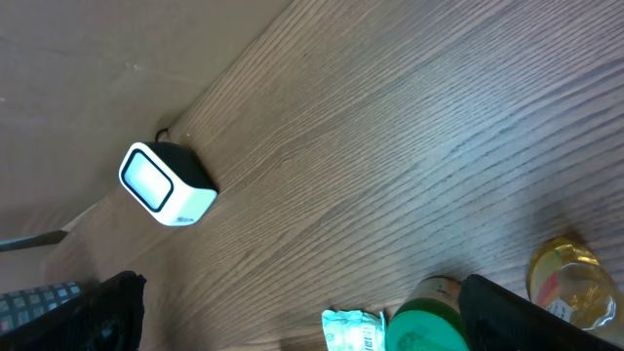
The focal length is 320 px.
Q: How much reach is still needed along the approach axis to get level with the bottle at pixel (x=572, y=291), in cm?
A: 7.9 cm
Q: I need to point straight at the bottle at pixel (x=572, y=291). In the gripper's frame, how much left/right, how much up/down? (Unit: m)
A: 0.166 m to the right / 0.078 m down
